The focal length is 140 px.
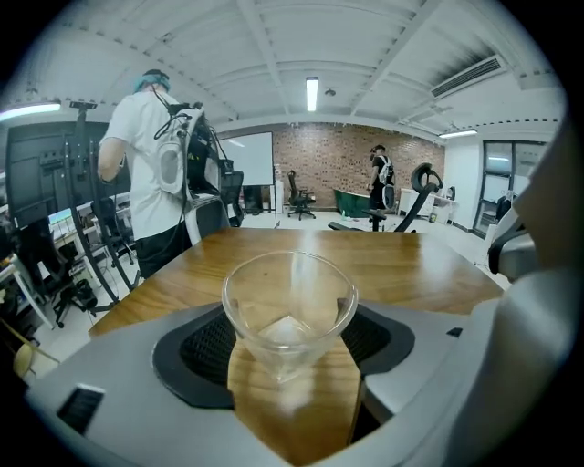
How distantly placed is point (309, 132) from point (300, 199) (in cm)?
202.1

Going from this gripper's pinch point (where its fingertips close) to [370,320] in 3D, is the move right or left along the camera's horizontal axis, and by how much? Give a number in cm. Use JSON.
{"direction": "right", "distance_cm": 4.3}

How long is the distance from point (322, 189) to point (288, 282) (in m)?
3.93

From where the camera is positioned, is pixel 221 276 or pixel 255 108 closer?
pixel 221 276

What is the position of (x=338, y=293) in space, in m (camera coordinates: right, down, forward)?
(0.041, 0.052, 0.101)

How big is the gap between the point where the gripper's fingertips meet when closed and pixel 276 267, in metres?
0.03

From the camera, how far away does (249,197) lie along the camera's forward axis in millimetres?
3669

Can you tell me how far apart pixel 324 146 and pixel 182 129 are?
12.684 ft

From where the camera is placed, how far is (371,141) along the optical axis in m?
3.19

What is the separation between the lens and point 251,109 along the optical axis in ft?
10.05

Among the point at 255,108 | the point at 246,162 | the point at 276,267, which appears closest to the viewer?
the point at 276,267

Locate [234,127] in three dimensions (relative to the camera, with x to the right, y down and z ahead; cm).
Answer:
(-162.6, -307.1, 343.5)

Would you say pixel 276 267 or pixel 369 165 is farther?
pixel 369 165

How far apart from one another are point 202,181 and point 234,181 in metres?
0.94

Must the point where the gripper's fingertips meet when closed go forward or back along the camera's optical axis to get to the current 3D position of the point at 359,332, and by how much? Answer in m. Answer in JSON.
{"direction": "back", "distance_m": 0.034}

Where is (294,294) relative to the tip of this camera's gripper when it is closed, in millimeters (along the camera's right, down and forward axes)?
(-2, 6, 8)

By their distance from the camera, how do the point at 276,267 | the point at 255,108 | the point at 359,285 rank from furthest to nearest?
the point at 255,108 > the point at 359,285 > the point at 276,267

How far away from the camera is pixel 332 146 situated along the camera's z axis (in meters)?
3.38

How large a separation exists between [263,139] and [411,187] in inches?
175.48

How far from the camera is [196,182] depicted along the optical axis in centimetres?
57.9

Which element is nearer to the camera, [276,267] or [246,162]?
[276,267]

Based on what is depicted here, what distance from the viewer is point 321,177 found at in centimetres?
365.5

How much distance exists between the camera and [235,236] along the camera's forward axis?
518 mm

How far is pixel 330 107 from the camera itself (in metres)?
2.87

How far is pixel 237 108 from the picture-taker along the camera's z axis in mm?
2940

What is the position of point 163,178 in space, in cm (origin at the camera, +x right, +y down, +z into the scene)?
(-42.5, -17.3, 35.8)

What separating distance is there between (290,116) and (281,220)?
2.99 metres
